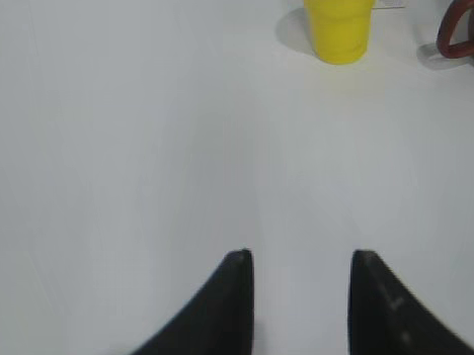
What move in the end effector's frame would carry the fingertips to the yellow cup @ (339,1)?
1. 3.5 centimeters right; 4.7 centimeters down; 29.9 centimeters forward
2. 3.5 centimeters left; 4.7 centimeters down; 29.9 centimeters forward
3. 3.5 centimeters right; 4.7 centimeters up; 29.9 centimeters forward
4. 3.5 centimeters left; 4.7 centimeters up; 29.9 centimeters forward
3. 3.5 centimeters right; 4.7 centimeters up; 29.9 centimeters forward
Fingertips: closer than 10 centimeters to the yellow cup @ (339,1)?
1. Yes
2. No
2. No
